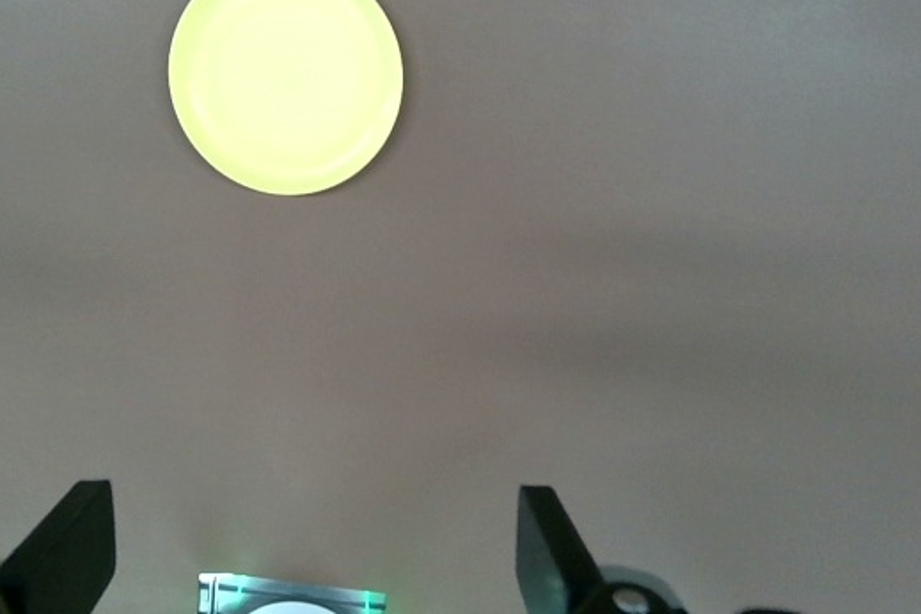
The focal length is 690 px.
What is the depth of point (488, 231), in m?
0.590
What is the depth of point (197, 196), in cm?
58.8
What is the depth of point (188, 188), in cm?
58.6
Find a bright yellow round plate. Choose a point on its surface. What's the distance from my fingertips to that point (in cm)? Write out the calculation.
Where the fingertips would meet: pixel (323, 503), depth ≈ 16.4 cm
Bright yellow round plate: pixel (286, 68), depth ≈ 55.3 cm
Ahead = object depth − fingertip depth = 55.3 − 16.4 = 38.9 cm
Right of the fingertips ≈ -5.5 cm
Down from the fingertips ≈ -20.9 cm
Total distance = √(ahead² + right² + down²) = √(38.9² + (-5.5)² + (-20.9)²) = 44.5 cm
